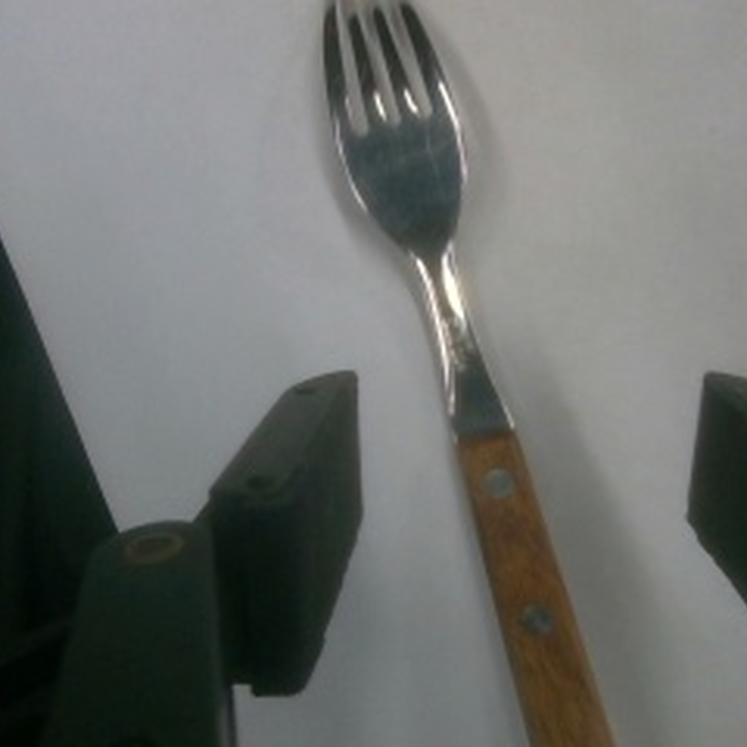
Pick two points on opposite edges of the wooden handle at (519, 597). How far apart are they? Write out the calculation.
Physical span ≈ 1.2 cm
Edge pixels: (496, 605), (561, 585)
Span in pixels = sqrt((561 - 496)^2 + (605 - 585)^2) = 68 px
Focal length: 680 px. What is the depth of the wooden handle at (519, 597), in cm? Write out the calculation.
Distance from the camera = focal length * physical span / span in pixels = 680 * 1.2 / 68 = 12.0 cm
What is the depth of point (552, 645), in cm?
10.6
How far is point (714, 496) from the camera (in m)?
0.09
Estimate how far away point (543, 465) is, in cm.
14.8
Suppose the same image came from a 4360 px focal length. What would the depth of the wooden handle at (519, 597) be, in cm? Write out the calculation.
Distance from the camera = focal length * physical span / span in pixels = 4360 * 1.2 / 68 = 76.9 cm
